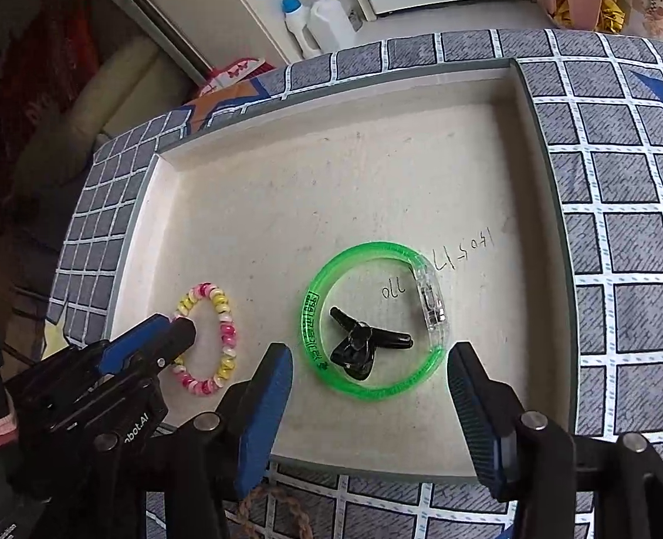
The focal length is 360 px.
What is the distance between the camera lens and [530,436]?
0.218 ft

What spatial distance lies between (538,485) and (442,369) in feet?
0.361

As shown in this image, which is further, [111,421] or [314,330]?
[314,330]

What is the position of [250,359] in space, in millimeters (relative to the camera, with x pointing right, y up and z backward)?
(-49, -53, -209)

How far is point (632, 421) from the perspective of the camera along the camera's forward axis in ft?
0.370

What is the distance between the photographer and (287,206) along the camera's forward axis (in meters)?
0.233

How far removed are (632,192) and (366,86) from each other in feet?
0.557

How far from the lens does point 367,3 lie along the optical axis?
106.9 cm

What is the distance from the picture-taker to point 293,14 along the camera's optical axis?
39.60 inches

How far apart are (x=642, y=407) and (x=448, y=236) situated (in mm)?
136

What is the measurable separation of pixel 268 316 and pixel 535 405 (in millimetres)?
153

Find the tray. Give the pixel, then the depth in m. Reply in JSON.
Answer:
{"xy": [548, 236], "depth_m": 0.146}

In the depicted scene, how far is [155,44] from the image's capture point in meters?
0.985

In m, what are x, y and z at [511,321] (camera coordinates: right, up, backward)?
(0.084, -0.025, -0.153)

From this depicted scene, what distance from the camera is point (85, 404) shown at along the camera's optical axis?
12.8 centimetres

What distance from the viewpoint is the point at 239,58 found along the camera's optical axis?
1018 mm

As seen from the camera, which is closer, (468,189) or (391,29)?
(468,189)

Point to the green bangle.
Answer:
(375,322)

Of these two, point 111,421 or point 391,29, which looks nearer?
point 111,421
